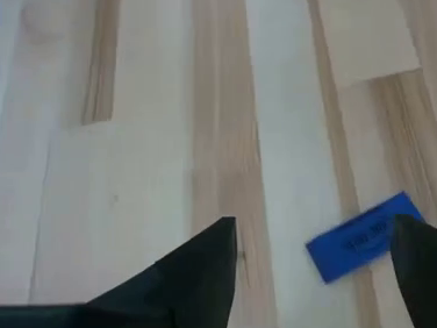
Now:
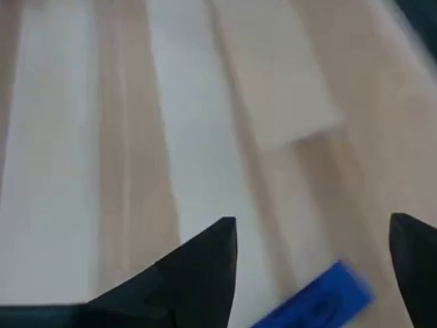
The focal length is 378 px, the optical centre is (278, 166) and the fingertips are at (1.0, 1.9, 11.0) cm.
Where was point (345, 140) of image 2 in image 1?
[421, 82]
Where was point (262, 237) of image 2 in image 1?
[333, 164]
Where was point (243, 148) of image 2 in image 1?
[323, 82]
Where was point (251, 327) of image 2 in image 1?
[318, 236]
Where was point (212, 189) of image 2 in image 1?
[291, 117]
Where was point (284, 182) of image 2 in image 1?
[358, 116]
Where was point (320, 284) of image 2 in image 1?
[381, 209]
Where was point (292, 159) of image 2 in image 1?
[367, 96]
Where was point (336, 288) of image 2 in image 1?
[396, 215]
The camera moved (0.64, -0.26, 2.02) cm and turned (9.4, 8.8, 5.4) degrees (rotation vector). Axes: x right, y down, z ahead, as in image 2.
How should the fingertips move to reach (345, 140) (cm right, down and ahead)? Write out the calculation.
Same point in image 1: (421, 82)
Lens distortion: small
Corrected for the turn = (421, 82) rotated by (-9.4, -8.8, -5.4) degrees = (350, 138)
Shift in x = 350 - 345 = 5 px, too small to triangulate
Depth by eye ~ 17.5 cm
Right of the camera = (x - centre x) * depth / focal length = (345 - 278) * 17.5 / 378 = 3.1 cm
Down from the camera = (y - centre y) * depth / focal length = (140 - 166) * 17.5 / 378 = -1.2 cm
From the fingertips = (right, down, depth) - fingertips = (3.1, -1.2, 17.5) - (1.0, 1.9, 11.0) = (2.1, -3.1, 6.5) cm
If I closed now, would that point be between the fingertips? no
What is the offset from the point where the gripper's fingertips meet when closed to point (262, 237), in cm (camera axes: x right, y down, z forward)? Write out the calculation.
Same point in image 1: (333, 164)
Lens distortion: small
Corrected for the turn = (333, 164) rotated by (-9.4, -8.8, -5.4) degrees = (277, 224)
Shift in x = 277 - 262 = 15 px
Pixels from centre = 277 - 278 = -1 px
Depth = (focal length * move right - pixels from centre * move ahead) / shift = (378 * 0.64 - (-1) * 2.02) / 15 = (241.92 - (-2.02)) / 15 = 243.94 / 15 = 16.3 cm
Right of the camera = (x - centre x) * depth / focal length = (262 - 278) * 16.3 / 378 = -0.7 cm
Down from the camera = (y - centre y) * depth / focal length = (237 - 166) * 16.3 / 378 = 3.1 cm
From the fingertips = (right, down, depth) - fingertips = (-0.7, 3.1, 16.3) - (1.0, 1.9, 11.0) = (-1.7, 1.2, 5.3) cm
If I closed now, would that point be between the fingertips? no
